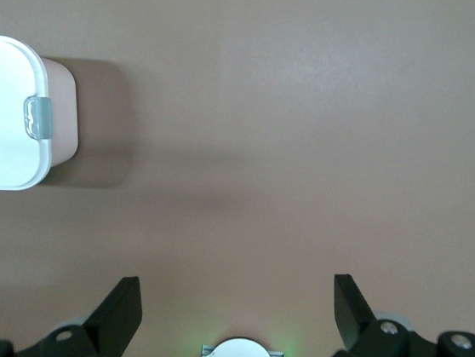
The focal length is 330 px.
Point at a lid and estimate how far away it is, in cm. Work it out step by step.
Pixel: (18, 105)
Edge pixels: (19, 42), (19, 189)
Size in the image = 189 - 42 = 147 px
Actual size ~ 23.0 cm
Depth = focal length * actual size / size in the image = 330 * 23.0 / 147 = 51.6 cm
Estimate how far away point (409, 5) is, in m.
0.606
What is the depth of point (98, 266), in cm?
71.6
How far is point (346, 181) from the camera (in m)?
0.671
